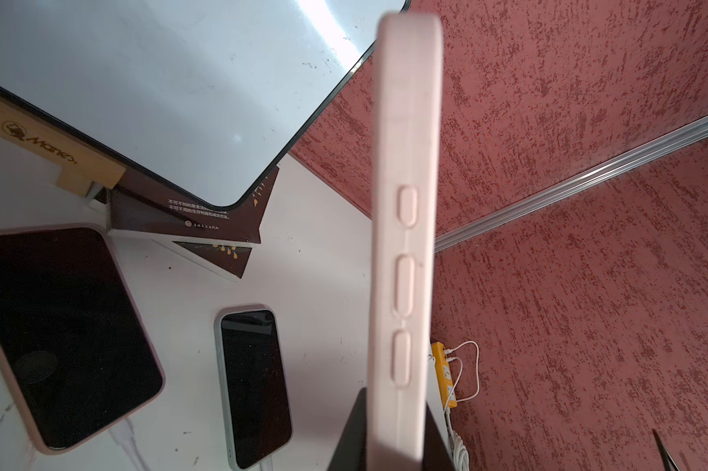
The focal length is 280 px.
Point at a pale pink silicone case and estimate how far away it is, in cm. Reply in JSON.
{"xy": [408, 57], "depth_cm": 4.7}
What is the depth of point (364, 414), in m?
0.08
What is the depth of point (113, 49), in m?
0.20
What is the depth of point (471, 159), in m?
0.66
